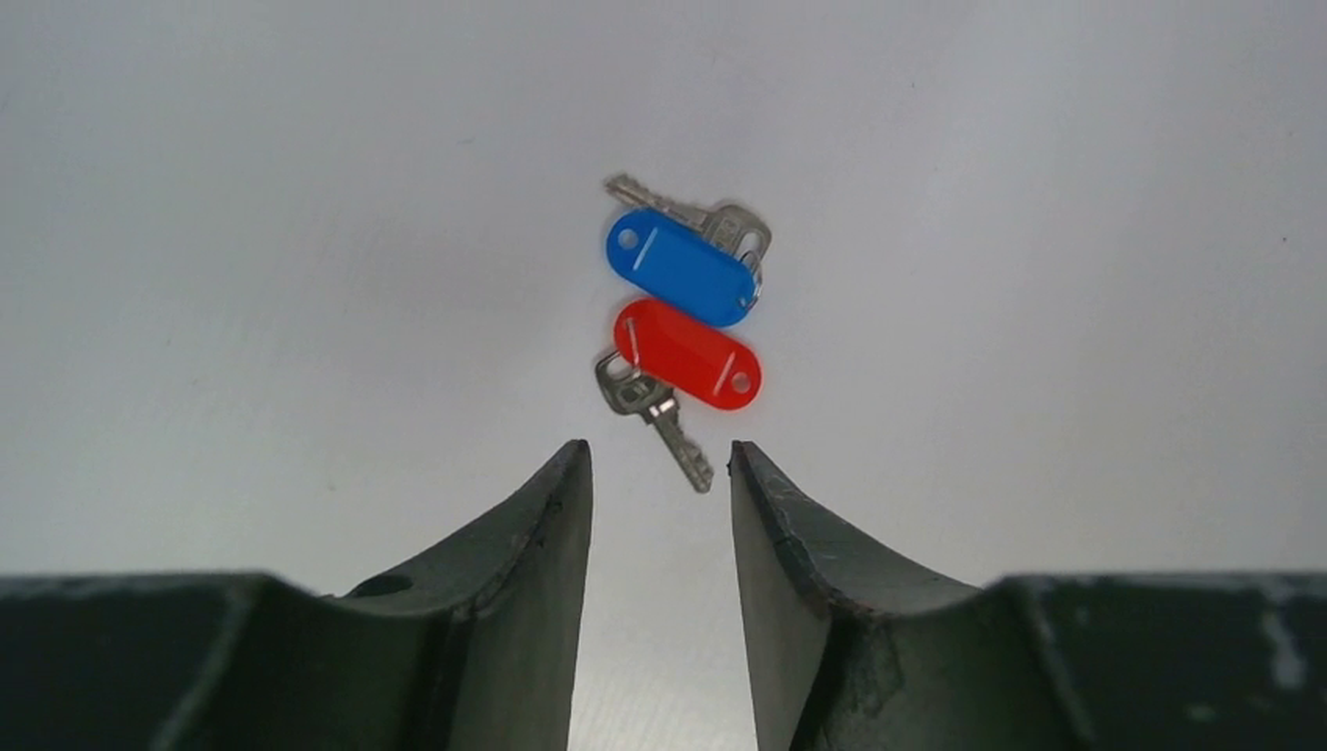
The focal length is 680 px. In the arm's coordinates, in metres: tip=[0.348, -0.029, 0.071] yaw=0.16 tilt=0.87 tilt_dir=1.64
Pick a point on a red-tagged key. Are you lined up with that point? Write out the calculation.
Red-tagged key: pixel (670, 344)
Spot straight below the gripper: (641, 434)
Gap right in the image ≈ 0.010 m
Gap up in the image ≈ 0.028 m
Image right, in the arm's axes = (cos(yaw), sin(yaw)) = (cos(0.16), sin(0.16)) = (0.987, 0.159)
Image up, in the arm's axes = (-sin(yaw), cos(yaw)) = (-0.159, 0.987)
Move = gap right · image right + gap up · image up = 0.010 · (0.987, 0.159) + 0.028 · (-0.159, 0.987) = (0.005, 0.029) m
Target = tip + move = (0.348, -0.029) + (0.005, 0.029) = (0.353, 0.000) m
Length of the move = √(0.005² + 0.029²) = 0.029 m
Lined up (within 0.02 m)? 0.029 ≥ 0.02, so no
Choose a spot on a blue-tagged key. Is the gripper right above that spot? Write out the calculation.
Blue-tagged key: pixel (661, 257)
Spot straight below the gripper: (641, 434)
Gap right in the image ≈ 0.007 m
Gap up in the image ≈ 0.054 m
Image right, in the arm's axes = (cos(yaw), sin(yaw)) = (cos(0.16), sin(0.16)) = (0.987, 0.159)
Image up, in the arm's axes = (-sin(yaw), cos(yaw)) = (-0.159, 0.987)
Move = gap right · image right + gap up · image up = 0.007 · (0.987, 0.159) + 0.054 · (-0.159, 0.987) = (-0.002, 0.054) m
Target = tip + move = (0.348, -0.029) + (-0.002, 0.054) = (0.346, 0.025) m
Length of the move = √((-0.002)² + 0.054²) = 0.054 m
Lined up (within 0.02 m)? 0.054 ≥ 0.02, so no
